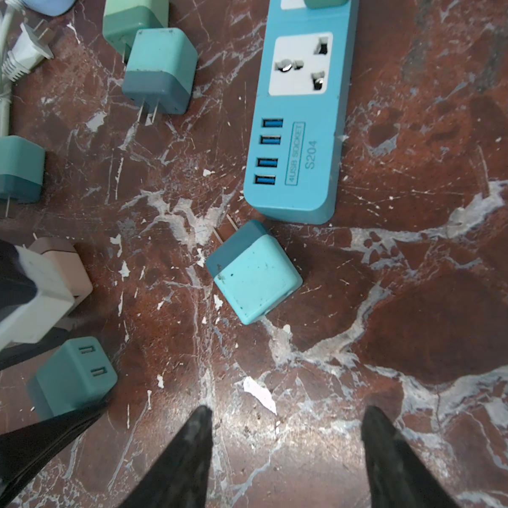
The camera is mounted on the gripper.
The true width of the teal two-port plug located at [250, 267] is 4 cm.
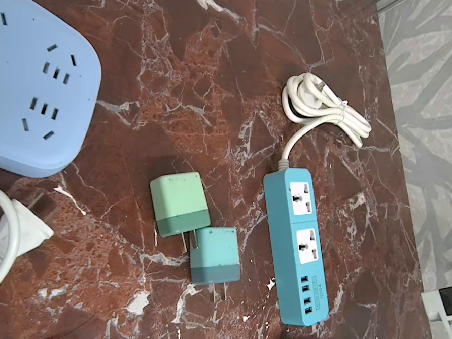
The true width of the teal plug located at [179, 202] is 4 cm.
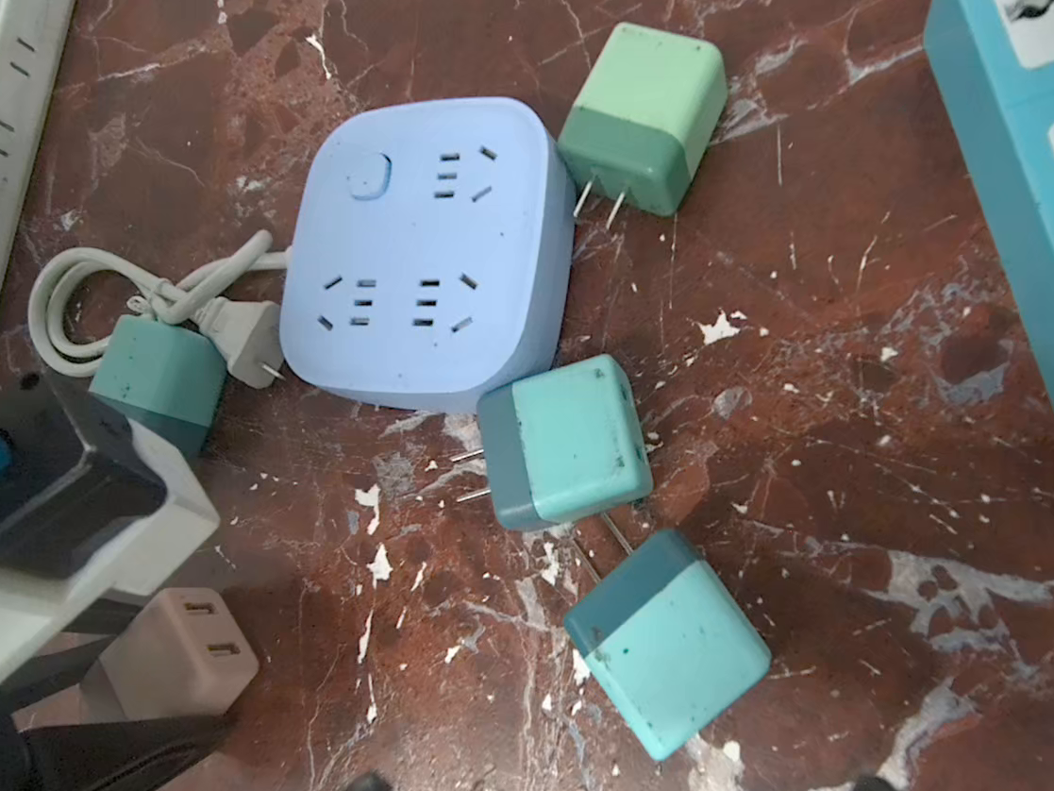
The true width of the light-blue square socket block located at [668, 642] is 4 cm.
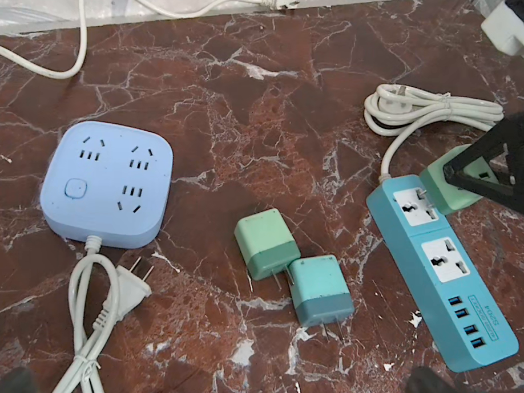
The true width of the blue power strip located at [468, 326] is 6 cm.
